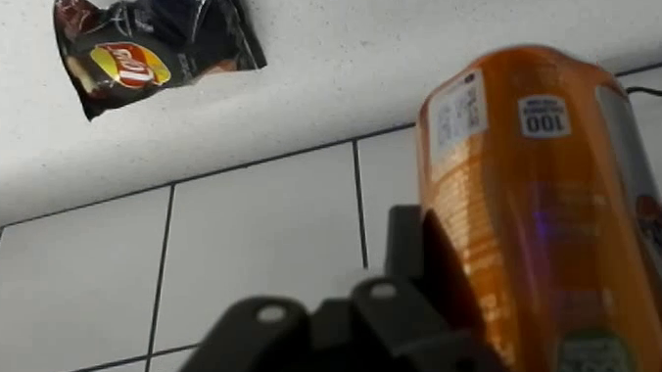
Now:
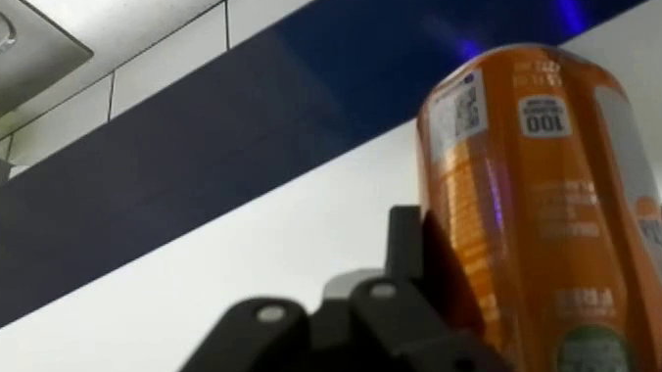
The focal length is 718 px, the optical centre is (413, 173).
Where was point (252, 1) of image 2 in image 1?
[207, 193]
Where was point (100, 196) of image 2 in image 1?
out of view
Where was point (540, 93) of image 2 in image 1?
moved
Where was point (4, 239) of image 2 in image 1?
out of view
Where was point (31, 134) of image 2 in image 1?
out of view
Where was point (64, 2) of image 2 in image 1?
out of view
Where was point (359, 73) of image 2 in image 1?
out of view
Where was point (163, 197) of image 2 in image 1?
out of view
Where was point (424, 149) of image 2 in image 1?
moved
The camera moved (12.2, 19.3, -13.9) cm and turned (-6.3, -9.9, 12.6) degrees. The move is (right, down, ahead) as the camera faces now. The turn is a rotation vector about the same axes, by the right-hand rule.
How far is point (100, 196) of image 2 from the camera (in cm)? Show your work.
Match in image 1: out of view, so can't triangulate
Depth ≈ 25.9 cm
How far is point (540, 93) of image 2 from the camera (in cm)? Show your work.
Match in image 1: it moved, so can't triangulate
Depth ≈ 15.8 cm
